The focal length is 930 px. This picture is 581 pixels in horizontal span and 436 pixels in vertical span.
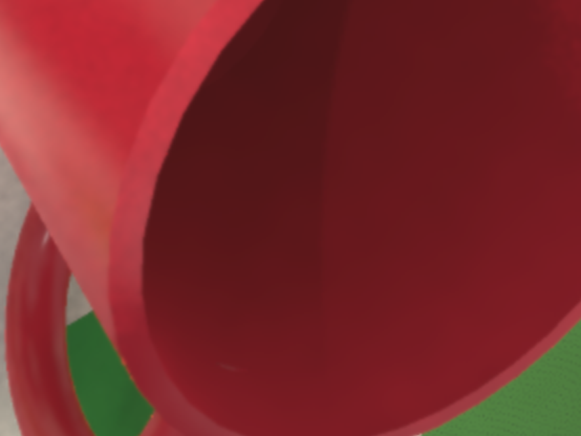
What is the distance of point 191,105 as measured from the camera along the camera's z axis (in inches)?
6.90

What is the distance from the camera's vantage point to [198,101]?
0.577 ft

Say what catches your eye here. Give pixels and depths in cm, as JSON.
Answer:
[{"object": "mug", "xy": [328, 135], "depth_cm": 15.6}]

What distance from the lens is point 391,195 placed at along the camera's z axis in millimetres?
142

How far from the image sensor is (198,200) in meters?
0.151

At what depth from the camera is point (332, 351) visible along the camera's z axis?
4.84 inches

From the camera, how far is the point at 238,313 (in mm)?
126

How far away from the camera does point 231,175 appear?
0.517ft
